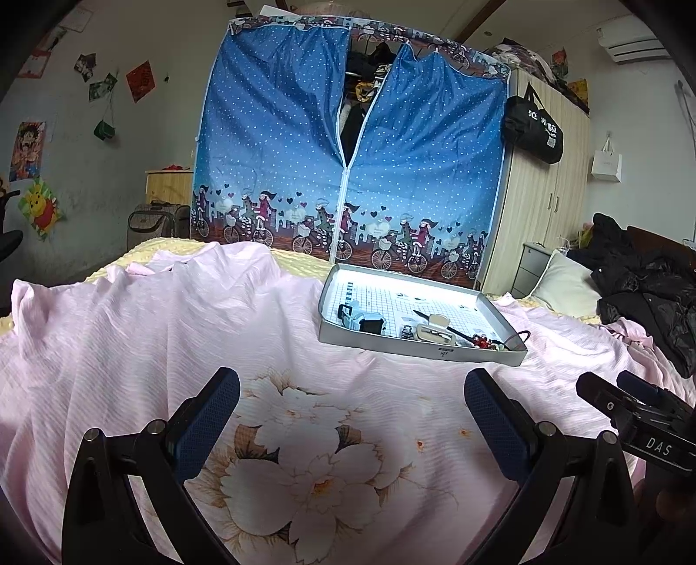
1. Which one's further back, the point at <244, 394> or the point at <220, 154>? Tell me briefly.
The more distant is the point at <220, 154>.
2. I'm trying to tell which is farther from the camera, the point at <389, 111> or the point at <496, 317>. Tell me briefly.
The point at <389, 111>.
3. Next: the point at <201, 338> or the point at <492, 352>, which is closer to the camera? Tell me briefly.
The point at <201, 338> sits closer.
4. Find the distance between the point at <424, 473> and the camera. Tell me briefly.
Estimated at 161 mm.
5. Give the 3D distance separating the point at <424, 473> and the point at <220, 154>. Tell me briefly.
Best guess: 1365 mm.
